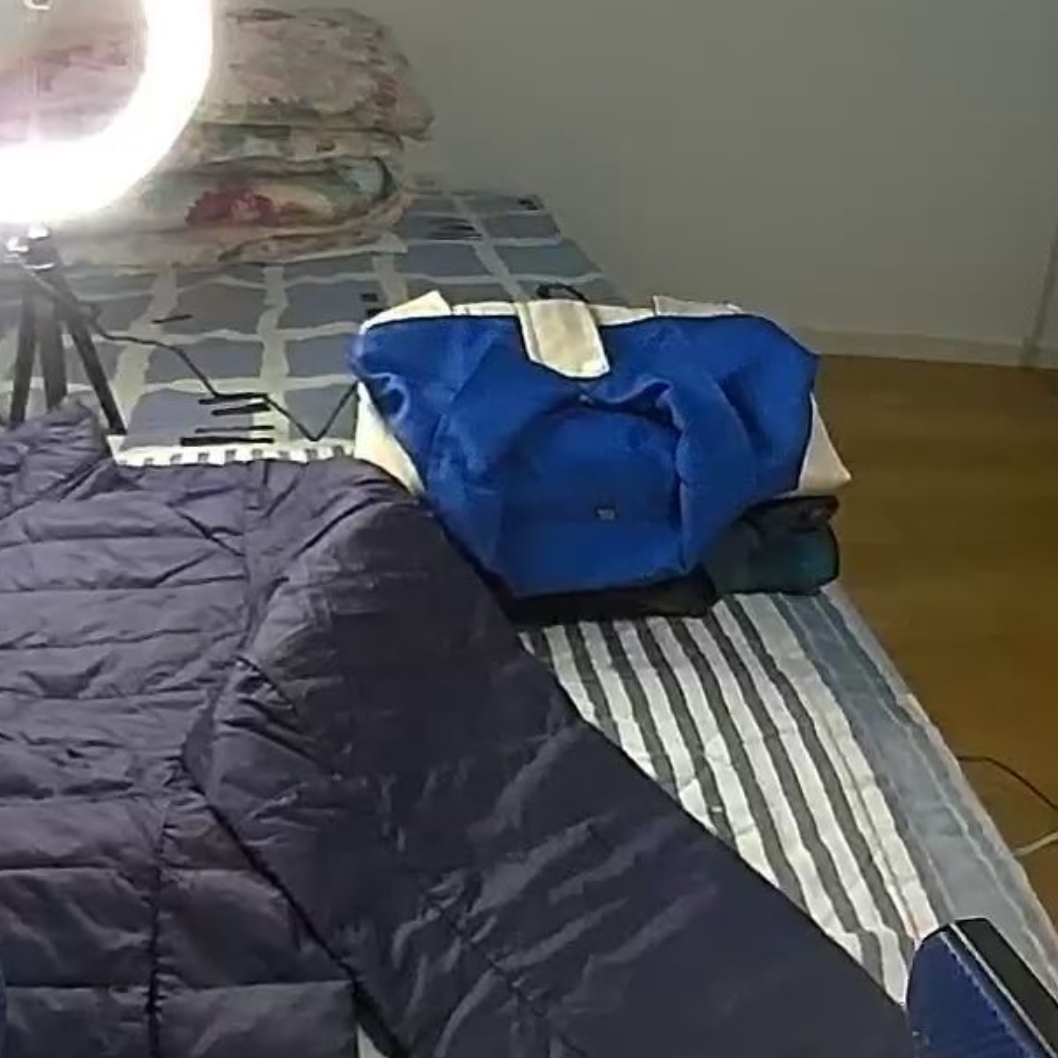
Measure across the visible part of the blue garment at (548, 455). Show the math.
Physical size ≈ 26.0 cm
Opposite edges: (409, 455), (804, 455)
Apparent size = 804 - 409 = 395 px
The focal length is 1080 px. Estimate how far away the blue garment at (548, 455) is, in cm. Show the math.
Distance from the camera = focal length · physical size / apparent size = 1080 · 26.0 / 395 = 71.1 cm
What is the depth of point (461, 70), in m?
1.585
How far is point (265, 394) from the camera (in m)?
1.018
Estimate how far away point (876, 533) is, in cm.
138.7
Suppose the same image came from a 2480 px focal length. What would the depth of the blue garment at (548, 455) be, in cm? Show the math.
Distance from the camera = focal length · physical size / apparent size = 2480 · 26.0 / 395 = 163.2 cm
